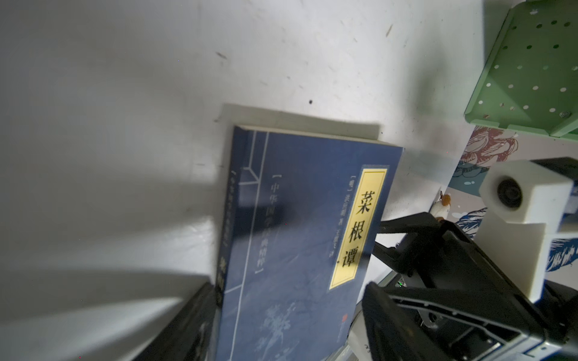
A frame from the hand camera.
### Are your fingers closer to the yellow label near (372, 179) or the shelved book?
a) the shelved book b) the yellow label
a

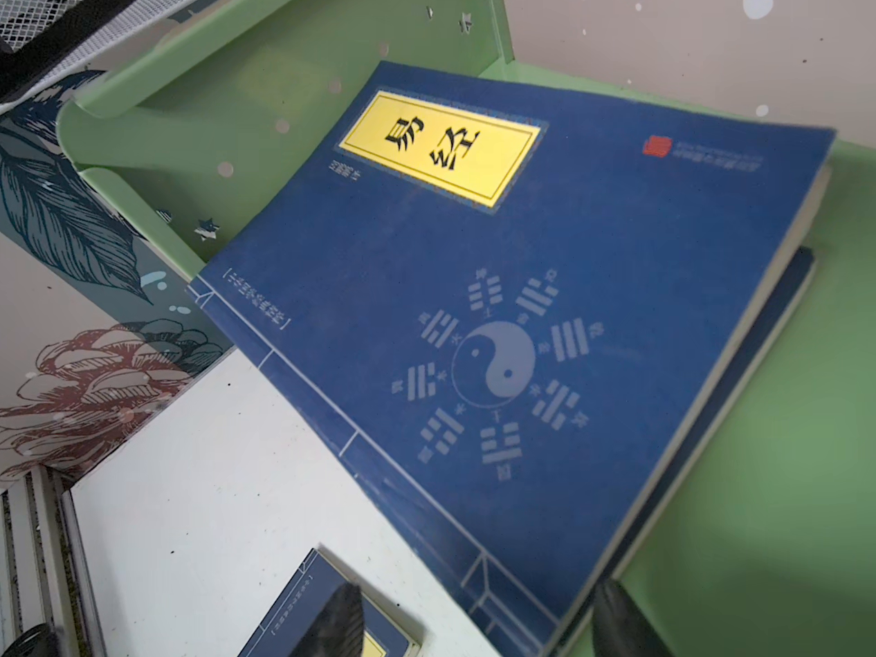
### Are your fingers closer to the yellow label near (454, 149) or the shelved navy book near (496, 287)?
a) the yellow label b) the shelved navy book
b

